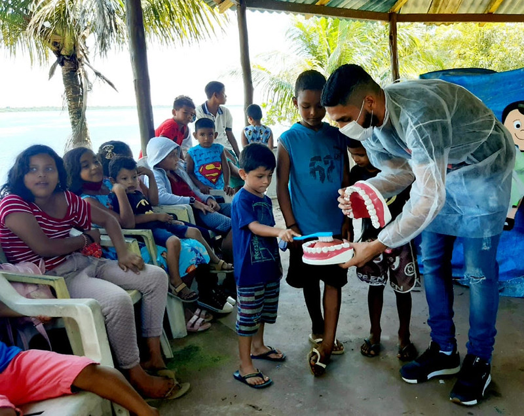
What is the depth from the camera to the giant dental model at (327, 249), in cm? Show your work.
Opposite edges: (302, 252), (353, 248)
True size parallel to the image plane ≈ 21.3 cm
Apparent size = √((353 - 302)² + (252 - 248)²) = 51 px
Focal length ≈ 440 px
Depth = focal length · true size / apparent size = 440 · 21.3 / 51 = 183.8 cm
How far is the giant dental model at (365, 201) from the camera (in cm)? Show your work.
Opposite edges: (359, 181), (376, 228)
True size parallel to the image plane ≈ 21.3 cm
Apparent size = √((376 - 359)² + (228 - 181)²) = 50 px
Depth = focal length · true size / apparent size = 440 · 21.3 / 50 = 187.4 cm
